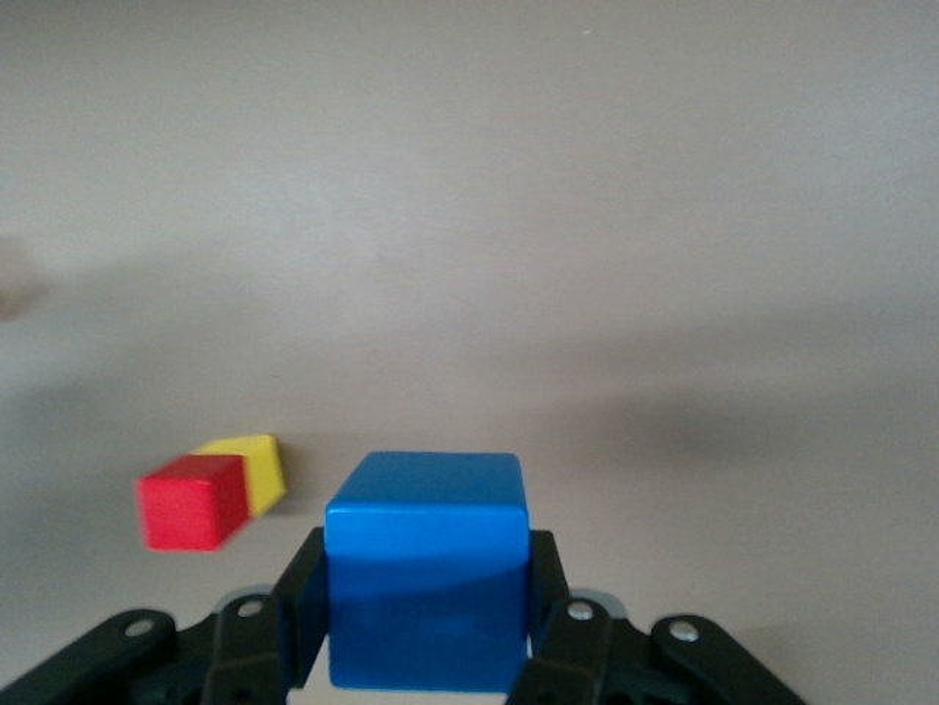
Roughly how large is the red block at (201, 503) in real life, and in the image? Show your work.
Physical span ≈ 6.5 cm
Opposite edges: (140, 503), (247, 503)
Apparent span = 247 - 140 = 107 px
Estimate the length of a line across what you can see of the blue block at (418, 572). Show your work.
Physical span ≈ 4.8 cm
Opposite edges: (327, 572), (525, 572)
Apparent span = 525 - 327 = 198 px
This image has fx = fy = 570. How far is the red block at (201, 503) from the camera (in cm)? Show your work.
Depth = focal length * physical span / apparent span = 570 * 6.5 / 107 = 34.6 cm
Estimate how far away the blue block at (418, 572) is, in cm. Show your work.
Depth = focal length * physical span / apparent span = 570 * 4.8 / 198 = 13.8 cm
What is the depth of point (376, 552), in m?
0.138
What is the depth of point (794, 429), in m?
0.410
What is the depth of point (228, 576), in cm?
47.3
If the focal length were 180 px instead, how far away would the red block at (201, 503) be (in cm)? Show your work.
Depth = focal length * physical span / apparent span = 180 * 6.5 / 107 = 10.9 cm
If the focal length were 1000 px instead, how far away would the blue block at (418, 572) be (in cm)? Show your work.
Depth = focal length * physical span / apparent span = 1000 * 4.8 / 198 = 24.2 cm
